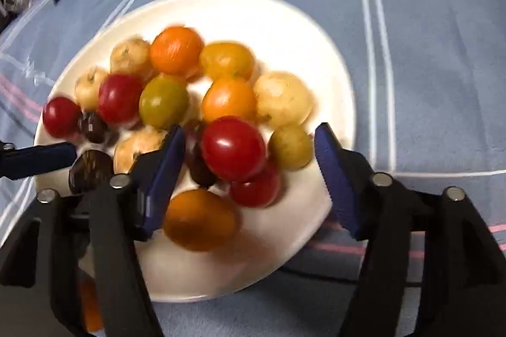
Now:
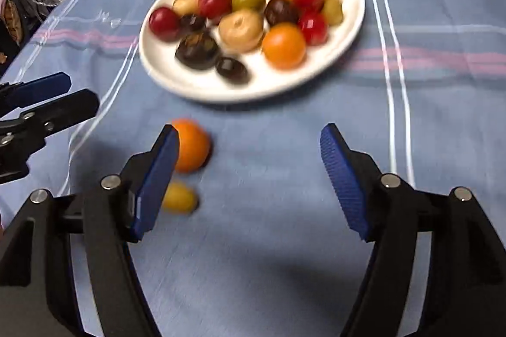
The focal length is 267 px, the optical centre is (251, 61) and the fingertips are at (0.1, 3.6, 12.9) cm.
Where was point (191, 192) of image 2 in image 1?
out of view
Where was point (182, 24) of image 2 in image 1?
[79, 127]
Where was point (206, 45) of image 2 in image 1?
[96, 182]
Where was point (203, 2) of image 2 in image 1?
[104, 98]
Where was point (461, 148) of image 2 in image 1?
out of view
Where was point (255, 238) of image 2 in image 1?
out of view
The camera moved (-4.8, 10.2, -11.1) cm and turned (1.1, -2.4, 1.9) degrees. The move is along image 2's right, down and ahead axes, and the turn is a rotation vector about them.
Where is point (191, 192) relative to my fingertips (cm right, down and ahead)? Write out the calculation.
In image 1: out of view, so can't triangulate
Depth ≈ 17.9 cm
Right of the camera ≈ -4.6 cm
Down from the camera ≈ 9.8 cm
Offset = (right, down, depth) − fingertips = (-4.6, 9.8, 17.9) − (0.1, 3.6, 12.9) = (-4.7, 6.2, 5.0) cm
Between the fingers? no
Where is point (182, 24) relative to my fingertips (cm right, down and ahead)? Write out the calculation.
In image 1: (79, 127)
Lens distortion: too large to triangulate
Depth ≈ 29.4 cm
Right of the camera ≈ -8.0 cm
Down from the camera ≈ -4.2 cm
Offset = (right, down, depth) − fingertips = (-8.0, -4.2, 29.4) − (0.1, 3.6, 12.9) = (-8.1, -7.8, 16.5) cm
Between the fingers? no
